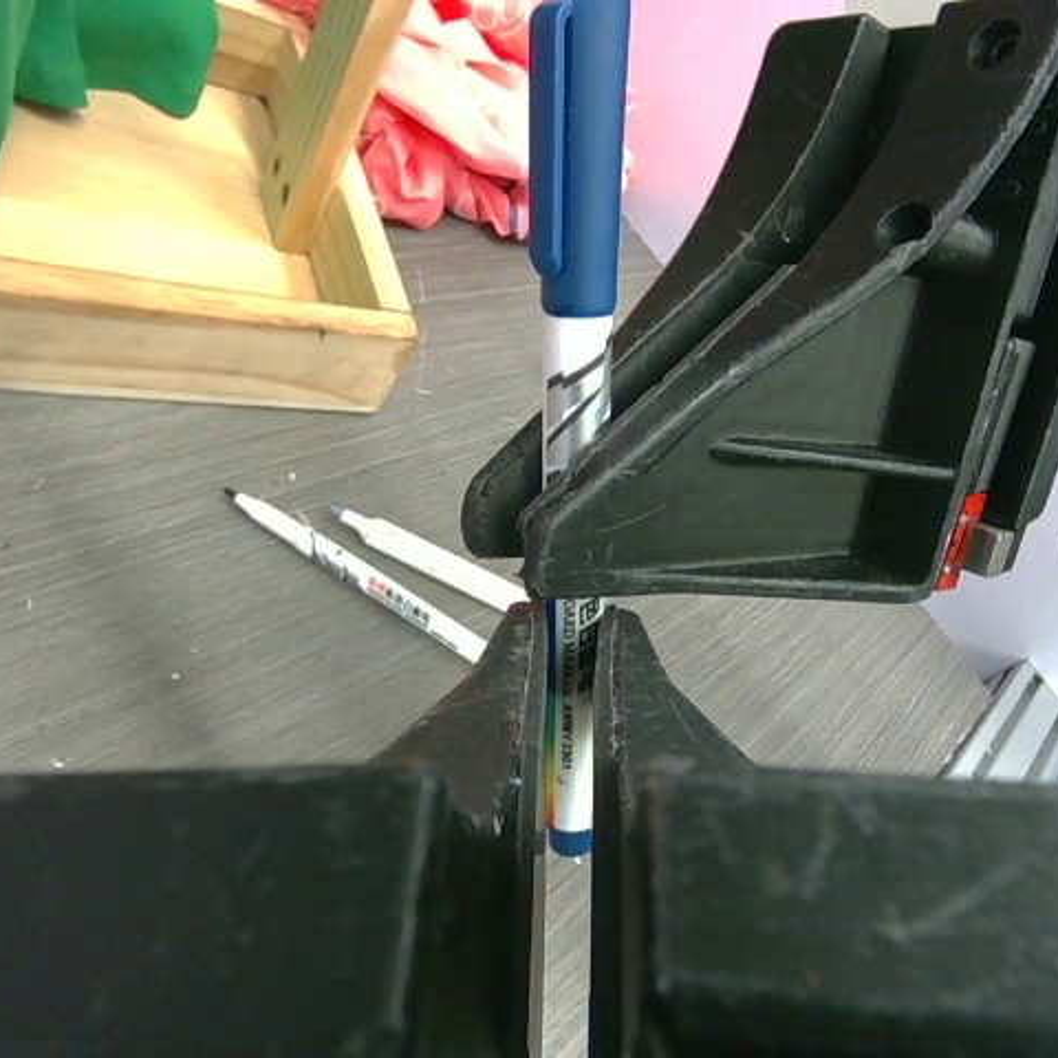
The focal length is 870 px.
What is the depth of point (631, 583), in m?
0.13
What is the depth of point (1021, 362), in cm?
15.2
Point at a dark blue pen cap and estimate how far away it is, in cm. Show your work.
Pixel: (574, 34)
Endpoints: (531, 157), (619, 159)
Size in pixels = √((619 - 531)² + (159 - 157)²) = 88 px
True size ≈ 1.1 cm
Depth = focal length · true size / size in pixels = 870 · 1.1 / 88 = 10.9 cm
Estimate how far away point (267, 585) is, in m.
0.33
